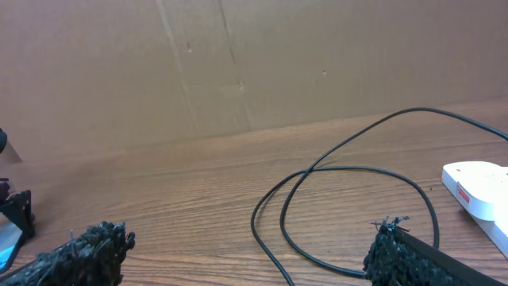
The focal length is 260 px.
> Side offset from my fingertips to the white adapter?
(A) 25.2 cm to the left
(B) 25.2 cm to the right
B
> Forward gap along the approach axis between gripper tips and the white adapter?
(A) 33.8 cm
(B) 9.1 cm
(C) 17.6 cm
(D) 4.7 cm
C
